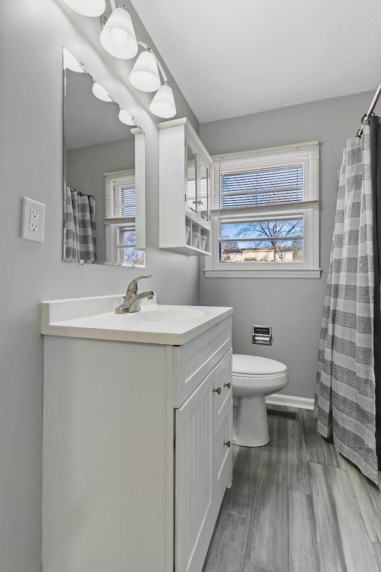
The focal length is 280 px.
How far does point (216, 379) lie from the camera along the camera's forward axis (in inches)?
45.1

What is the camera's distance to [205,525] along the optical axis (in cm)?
101

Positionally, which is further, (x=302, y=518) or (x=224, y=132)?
(x=224, y=132)

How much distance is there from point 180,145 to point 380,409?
1.87m

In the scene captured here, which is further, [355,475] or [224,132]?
[224,132]

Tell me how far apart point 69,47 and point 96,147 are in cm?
33

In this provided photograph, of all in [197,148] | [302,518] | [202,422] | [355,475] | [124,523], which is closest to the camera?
[124,523]

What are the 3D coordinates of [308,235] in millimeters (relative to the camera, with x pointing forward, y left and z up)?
(2332, -971, 413)

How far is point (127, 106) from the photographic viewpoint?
1.42 metres

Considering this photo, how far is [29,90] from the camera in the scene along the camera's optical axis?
87cm

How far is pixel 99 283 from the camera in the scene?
1.20m

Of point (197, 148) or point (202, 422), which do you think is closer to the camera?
point (202, 422)

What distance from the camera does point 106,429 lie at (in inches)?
32.1

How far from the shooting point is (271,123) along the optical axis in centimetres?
242

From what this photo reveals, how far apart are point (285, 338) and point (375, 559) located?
1451 mm

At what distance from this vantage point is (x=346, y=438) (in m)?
1.63

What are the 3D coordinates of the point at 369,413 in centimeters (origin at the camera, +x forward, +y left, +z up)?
(151, -95, -68)

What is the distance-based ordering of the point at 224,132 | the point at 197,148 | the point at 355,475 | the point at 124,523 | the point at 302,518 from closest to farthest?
the point at 124,523 → the point at 302,518 → the point at 355,475 → the point at 197,148 → the point at 224,132

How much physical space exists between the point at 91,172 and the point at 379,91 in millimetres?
1506

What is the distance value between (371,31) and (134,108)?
1.49 metres

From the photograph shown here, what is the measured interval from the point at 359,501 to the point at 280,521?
16.4 inches

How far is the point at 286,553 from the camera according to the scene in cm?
108

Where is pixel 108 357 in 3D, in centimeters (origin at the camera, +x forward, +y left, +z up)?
(82, 24, -20)
